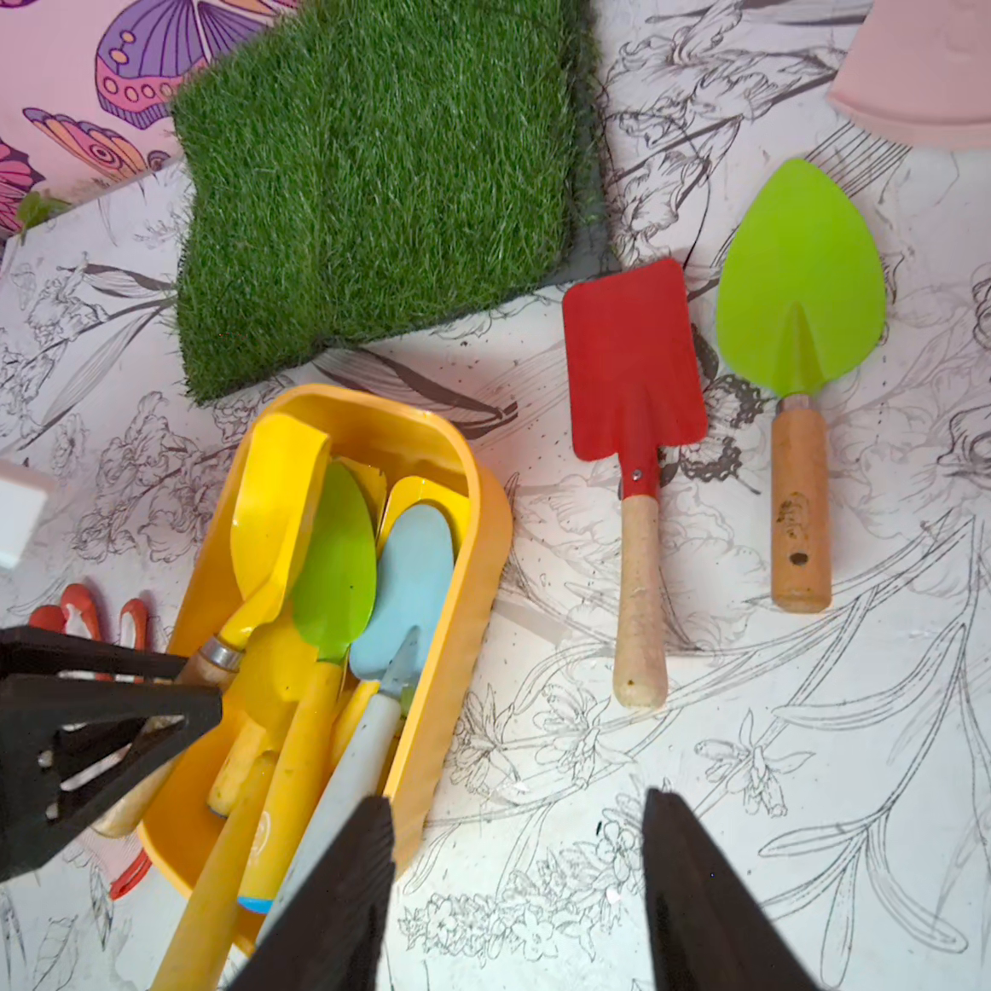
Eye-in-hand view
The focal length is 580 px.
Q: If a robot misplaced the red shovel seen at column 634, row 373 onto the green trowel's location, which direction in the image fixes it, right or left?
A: Left
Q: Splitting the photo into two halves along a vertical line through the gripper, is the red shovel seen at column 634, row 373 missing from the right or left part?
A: Left
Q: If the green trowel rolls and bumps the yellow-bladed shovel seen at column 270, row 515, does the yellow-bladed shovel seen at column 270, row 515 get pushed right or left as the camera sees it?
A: Left
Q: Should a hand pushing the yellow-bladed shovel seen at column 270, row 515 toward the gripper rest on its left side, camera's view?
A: Yes
